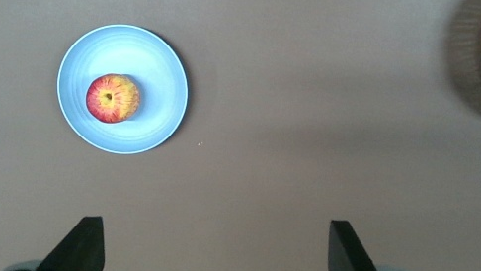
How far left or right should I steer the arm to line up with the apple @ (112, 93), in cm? 17.4 cm left, more or less.
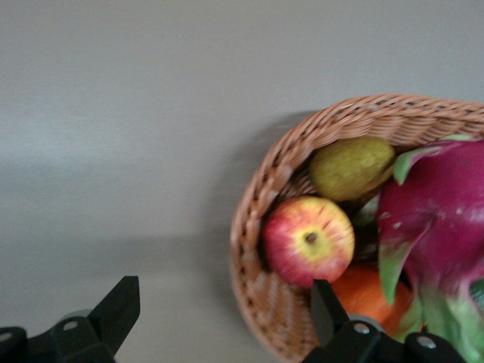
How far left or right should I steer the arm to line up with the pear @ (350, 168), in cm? 9.1 cm right, more or less.
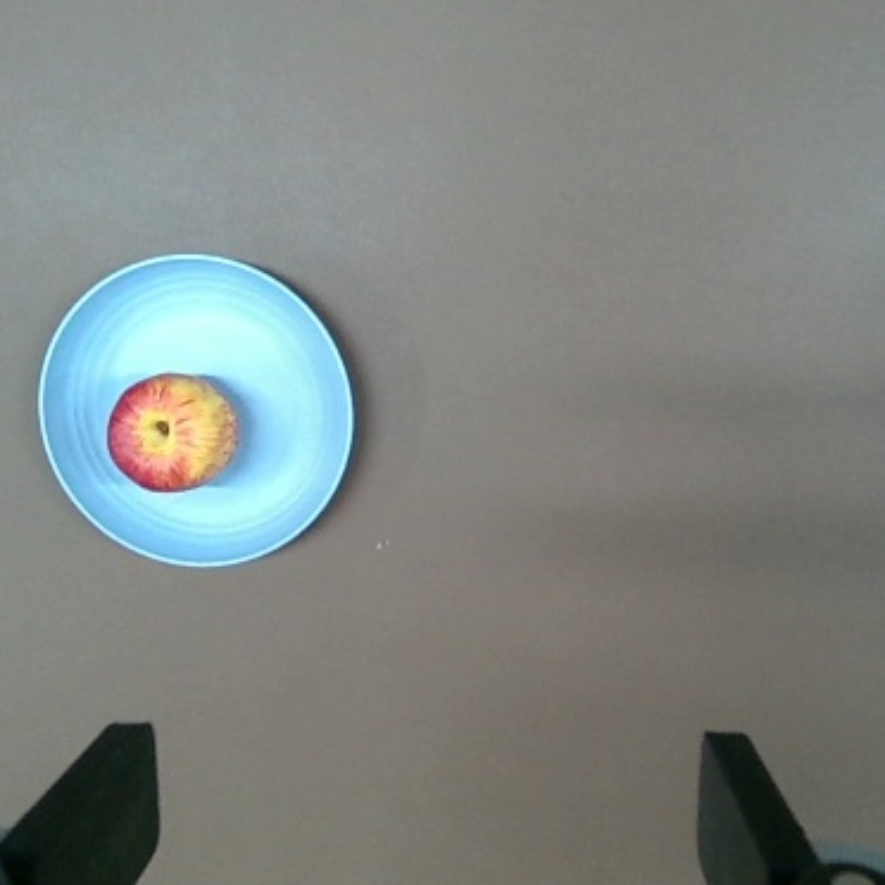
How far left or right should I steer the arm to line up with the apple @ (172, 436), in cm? 17.7 cm left, more or less.
